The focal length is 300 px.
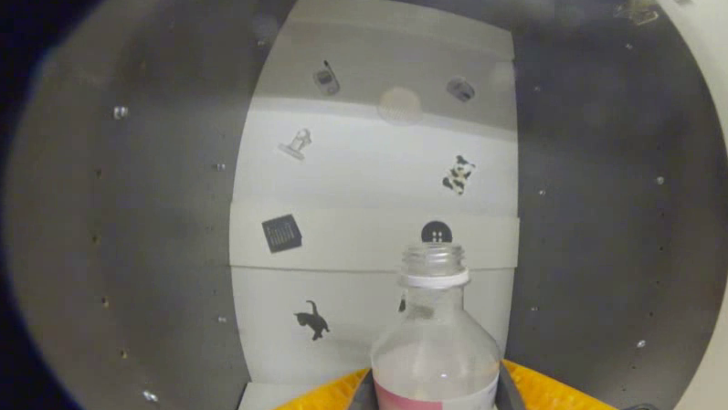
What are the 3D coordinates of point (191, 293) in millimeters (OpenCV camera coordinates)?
(-144, 74, 195)

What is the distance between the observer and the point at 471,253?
33.6cm

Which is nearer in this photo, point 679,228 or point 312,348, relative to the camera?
point 679,228

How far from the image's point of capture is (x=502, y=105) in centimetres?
36.5

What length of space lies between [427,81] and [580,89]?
19.7 centimetres

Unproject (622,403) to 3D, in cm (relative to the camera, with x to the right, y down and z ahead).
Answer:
(21.7, 20.8, 12.2)

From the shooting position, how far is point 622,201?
18.4 cm

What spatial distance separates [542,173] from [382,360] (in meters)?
0.314

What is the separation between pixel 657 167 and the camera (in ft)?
0.474

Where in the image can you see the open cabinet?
[126, 251]

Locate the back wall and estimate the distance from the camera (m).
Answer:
[374,162], 0.335 m

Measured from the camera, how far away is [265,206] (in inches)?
12.41

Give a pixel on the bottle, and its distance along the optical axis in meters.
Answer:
[436,398], 0.091 meters

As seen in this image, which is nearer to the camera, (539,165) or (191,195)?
(191,195)

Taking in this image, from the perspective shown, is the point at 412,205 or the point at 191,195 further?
the point at 412,205

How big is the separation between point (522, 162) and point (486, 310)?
0.234m

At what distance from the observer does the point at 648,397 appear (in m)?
0.097

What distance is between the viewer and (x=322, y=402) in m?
0.097

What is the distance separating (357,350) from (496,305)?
19.4 cm

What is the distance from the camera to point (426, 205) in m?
0.337
